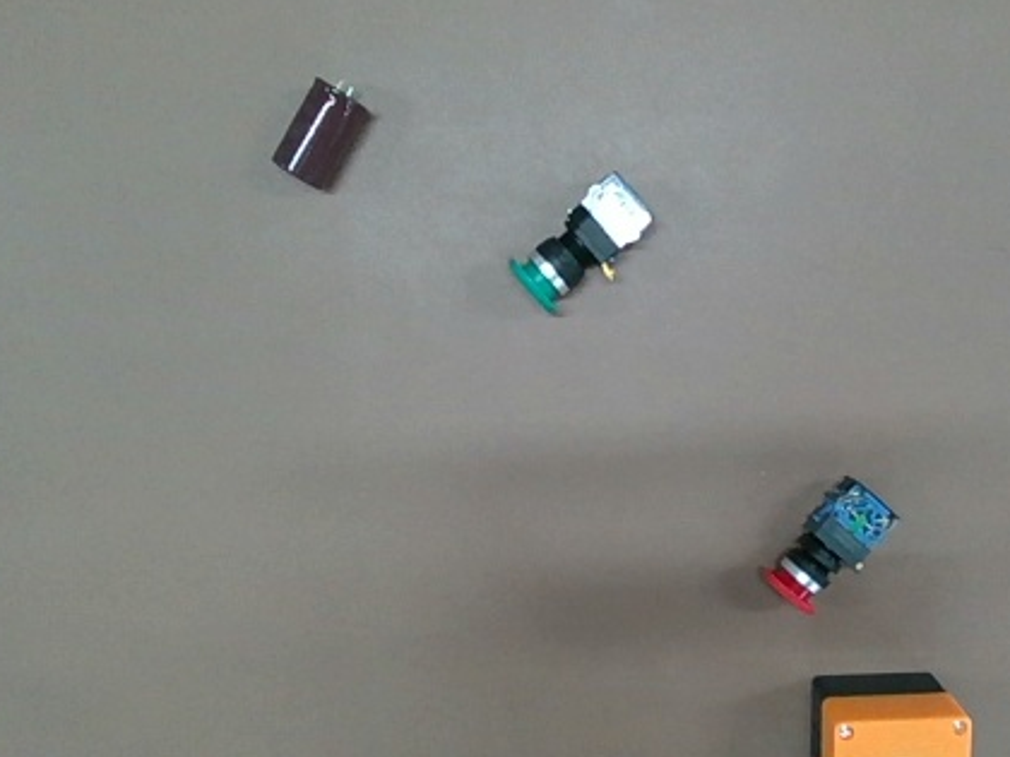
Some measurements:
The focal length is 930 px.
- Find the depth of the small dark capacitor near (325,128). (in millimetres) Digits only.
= 489
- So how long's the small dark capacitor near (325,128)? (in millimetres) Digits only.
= 54
